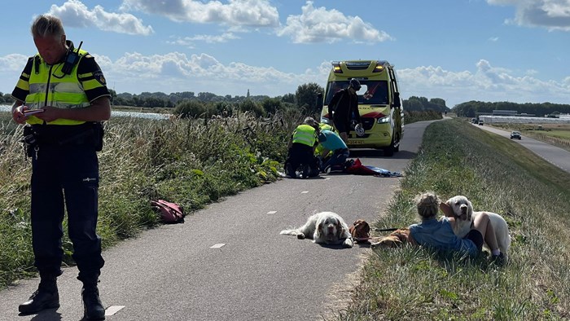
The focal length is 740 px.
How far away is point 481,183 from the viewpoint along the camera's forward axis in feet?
47.7

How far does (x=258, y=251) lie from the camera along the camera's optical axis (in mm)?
8336

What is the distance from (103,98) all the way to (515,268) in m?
4.24

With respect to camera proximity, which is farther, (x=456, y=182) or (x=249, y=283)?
(x=456, y=182)

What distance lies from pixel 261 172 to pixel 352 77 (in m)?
8.43

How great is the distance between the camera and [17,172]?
31.9 feet

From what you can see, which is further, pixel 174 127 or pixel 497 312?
pixel 174 127

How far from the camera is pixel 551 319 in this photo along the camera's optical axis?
543 centimetres

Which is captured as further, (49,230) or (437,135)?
(437,135)

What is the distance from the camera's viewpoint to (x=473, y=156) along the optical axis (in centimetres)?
2364

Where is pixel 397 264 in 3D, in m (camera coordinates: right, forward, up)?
(1.05, 6.93, -0.97)

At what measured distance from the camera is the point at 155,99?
31.2 metres

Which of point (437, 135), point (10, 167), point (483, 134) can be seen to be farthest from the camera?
point (483, 134)

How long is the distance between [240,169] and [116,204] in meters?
5.58

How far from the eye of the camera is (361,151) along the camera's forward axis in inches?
1001

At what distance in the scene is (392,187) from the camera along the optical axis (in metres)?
14.4

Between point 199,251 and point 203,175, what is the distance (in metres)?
5.38

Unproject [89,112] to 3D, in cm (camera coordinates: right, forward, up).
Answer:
(-143, 544, 35)

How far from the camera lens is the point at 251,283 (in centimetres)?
677

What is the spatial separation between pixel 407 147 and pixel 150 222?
64.9 feet

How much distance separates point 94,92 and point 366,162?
15.4m

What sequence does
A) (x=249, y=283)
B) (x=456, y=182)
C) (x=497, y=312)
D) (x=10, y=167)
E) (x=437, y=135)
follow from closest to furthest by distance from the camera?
(x=497, y=312)
(x=249, y=283)
(x=10, y=167)
(x=456, y=182)
(x=437, y=135)

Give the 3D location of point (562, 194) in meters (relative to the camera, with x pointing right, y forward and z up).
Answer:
(12.17, 32.59, -1.48)
